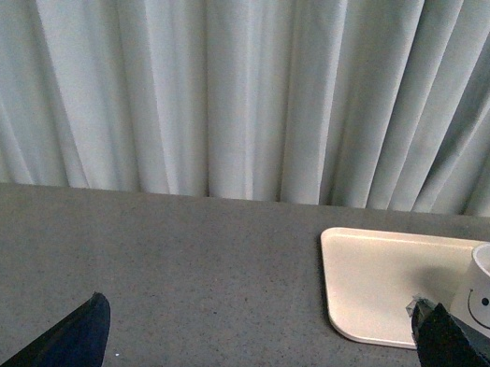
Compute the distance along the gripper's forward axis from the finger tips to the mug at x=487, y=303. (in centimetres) ~20.7 centimetres
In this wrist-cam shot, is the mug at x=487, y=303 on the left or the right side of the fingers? right
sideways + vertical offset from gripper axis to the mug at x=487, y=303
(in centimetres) 25.7 centimetres to the right, 18.1 centimetres down
